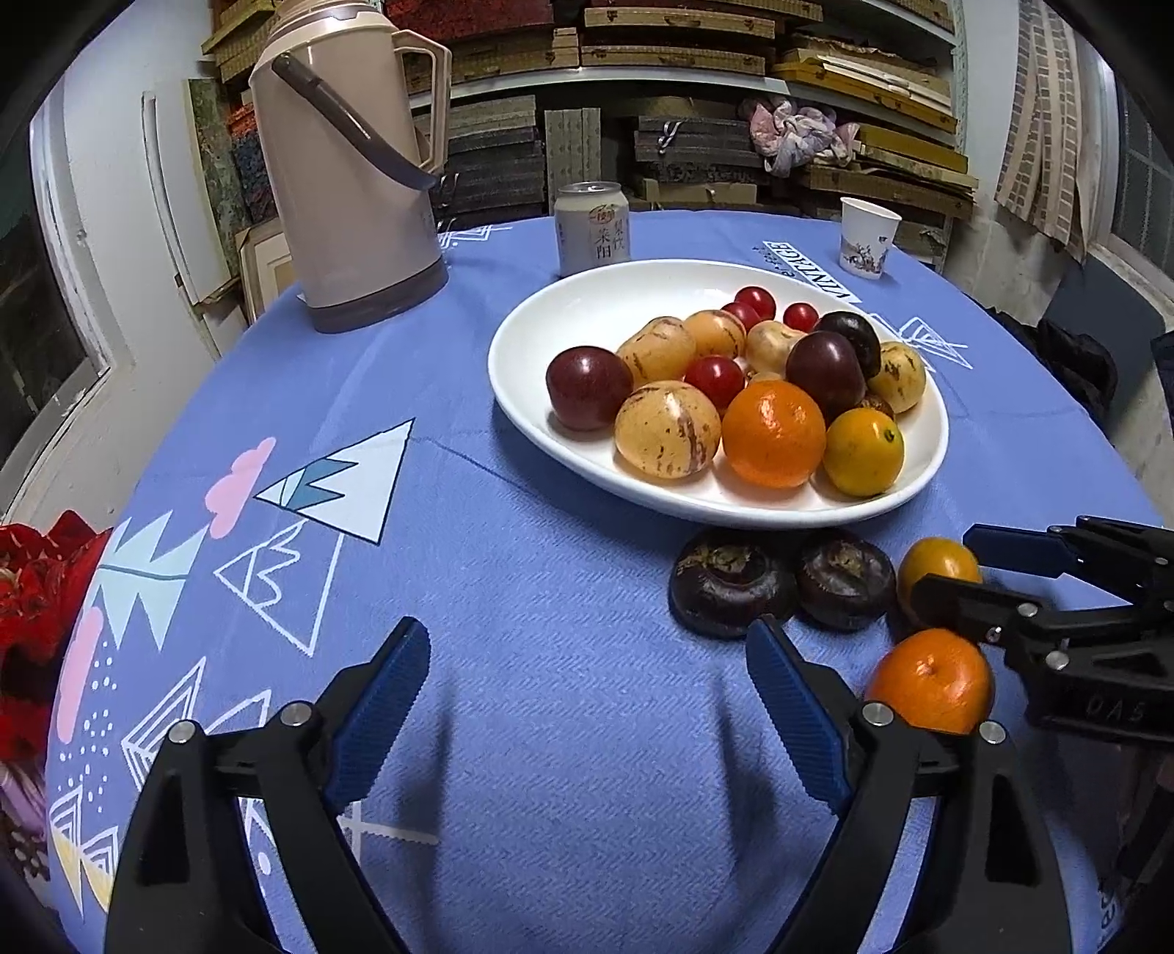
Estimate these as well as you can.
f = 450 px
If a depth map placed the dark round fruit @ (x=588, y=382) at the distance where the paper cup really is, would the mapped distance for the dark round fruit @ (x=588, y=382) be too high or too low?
too high
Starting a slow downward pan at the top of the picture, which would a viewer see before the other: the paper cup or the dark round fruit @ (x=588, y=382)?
the paper cup
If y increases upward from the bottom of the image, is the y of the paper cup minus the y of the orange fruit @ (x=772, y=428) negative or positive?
positive
